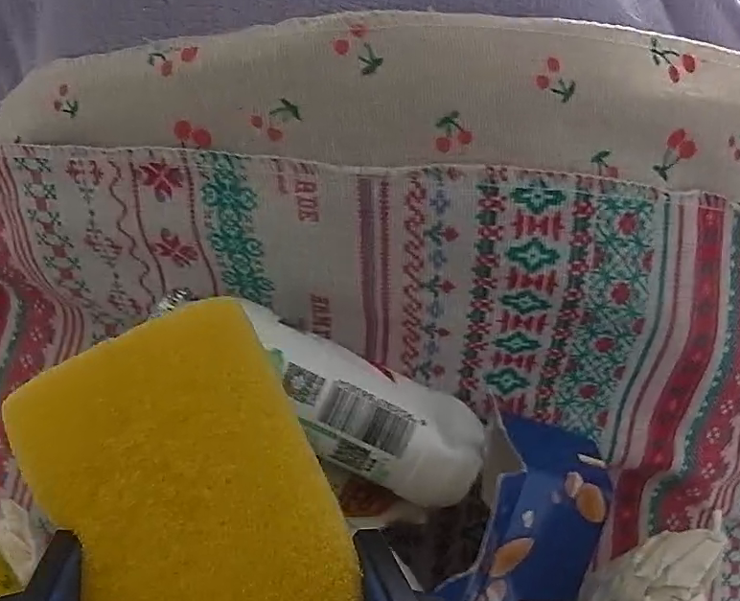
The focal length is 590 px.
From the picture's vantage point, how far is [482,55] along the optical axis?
0.505 ft

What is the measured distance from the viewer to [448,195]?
0.559 feet

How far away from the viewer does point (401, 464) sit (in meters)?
0.189

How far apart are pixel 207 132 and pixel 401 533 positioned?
0.518ft

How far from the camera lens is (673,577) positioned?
19.2 centimetres

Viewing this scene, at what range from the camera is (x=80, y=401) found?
0.347 feet

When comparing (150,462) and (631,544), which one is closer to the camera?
(150,462)

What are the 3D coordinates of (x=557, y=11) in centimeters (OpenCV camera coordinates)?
(6.7, -9.4, 17.2)

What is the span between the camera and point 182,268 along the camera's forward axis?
20.5cm

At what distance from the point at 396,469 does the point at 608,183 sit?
0.113 m

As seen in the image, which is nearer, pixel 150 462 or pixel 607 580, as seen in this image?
pixel 150 462

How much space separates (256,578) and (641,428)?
6.32 inches

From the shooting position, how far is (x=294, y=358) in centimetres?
18.3

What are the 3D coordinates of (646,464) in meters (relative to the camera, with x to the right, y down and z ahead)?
(0.111, 0.057, 0.205)

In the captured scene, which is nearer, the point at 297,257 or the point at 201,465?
the point at 201,465

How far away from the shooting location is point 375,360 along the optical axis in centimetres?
20.3

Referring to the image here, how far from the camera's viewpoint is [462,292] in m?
0.186

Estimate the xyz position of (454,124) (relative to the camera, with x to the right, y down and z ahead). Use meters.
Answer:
(0.026, -0.050, 0.162)

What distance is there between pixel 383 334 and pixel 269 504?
0.333ft

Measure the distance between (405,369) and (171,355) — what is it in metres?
0.106

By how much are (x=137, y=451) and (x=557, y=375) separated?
0.144 metres
